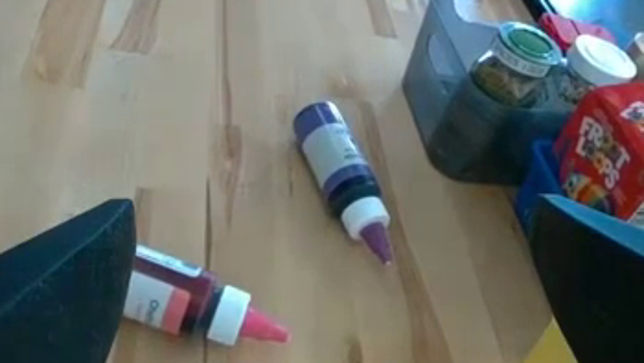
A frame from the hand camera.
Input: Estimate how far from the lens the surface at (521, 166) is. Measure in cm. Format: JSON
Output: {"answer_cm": 45.2}
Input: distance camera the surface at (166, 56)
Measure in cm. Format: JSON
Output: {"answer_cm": 44.9}
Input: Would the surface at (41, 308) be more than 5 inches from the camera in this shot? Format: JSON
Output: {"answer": false}
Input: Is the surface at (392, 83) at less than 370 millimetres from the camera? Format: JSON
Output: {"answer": false}
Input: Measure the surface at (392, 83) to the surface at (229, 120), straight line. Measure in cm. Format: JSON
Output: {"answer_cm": 15.8}
